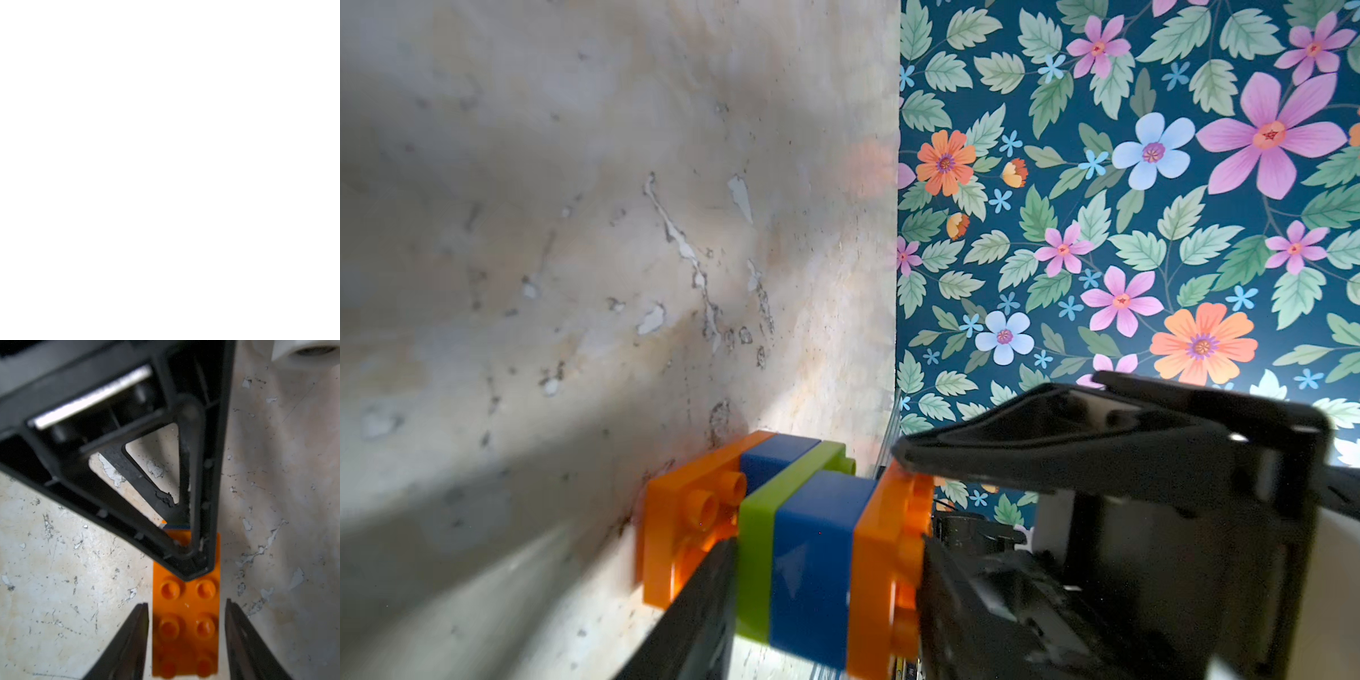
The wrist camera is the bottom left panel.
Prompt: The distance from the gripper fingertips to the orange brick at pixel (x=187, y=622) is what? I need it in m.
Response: 0.004 metres

